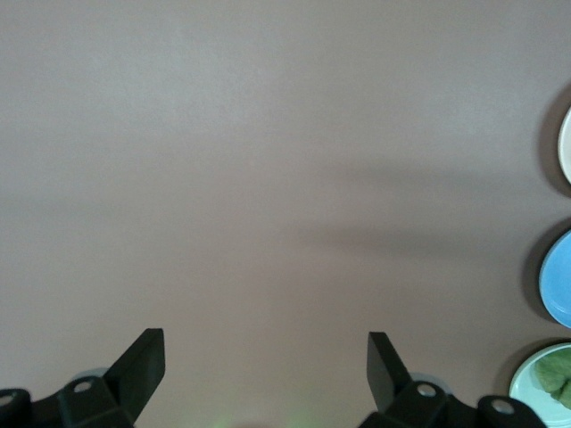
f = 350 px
farthest of the spot at pixel (37, 275) and the spot at pixel (484, 74)	The spot at pixel (37, 275)
camera depth of the spot at pixel (533, 80)	481 mm
viewer distance to the spot at pixel (68, 29)	472 mm
estimated depth of the spot at pixel (466, 296)	565 mm
the spot at pixel (300, 401) camera depth	621 mm
the spot at pixel (366, 80) depth (from camera)	484 mm
point-to-point distance the spot at pixel (533, 80)–the spot at pixel (37, 275)	816 mm
the spot at pixel (466, 296) to the spot at pixel (366, 80) straight line	379 mm
